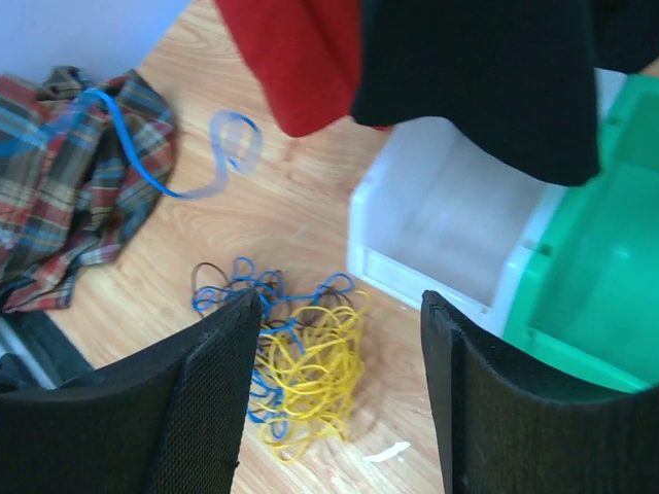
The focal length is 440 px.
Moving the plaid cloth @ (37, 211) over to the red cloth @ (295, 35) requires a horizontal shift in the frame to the right.
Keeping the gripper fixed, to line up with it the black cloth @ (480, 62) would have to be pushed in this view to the left.
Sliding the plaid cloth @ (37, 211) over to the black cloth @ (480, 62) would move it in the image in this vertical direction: up.
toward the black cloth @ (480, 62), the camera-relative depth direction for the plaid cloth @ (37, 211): closer
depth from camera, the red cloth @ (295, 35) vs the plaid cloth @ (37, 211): closer
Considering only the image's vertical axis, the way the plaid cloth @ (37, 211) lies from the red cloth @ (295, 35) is down.
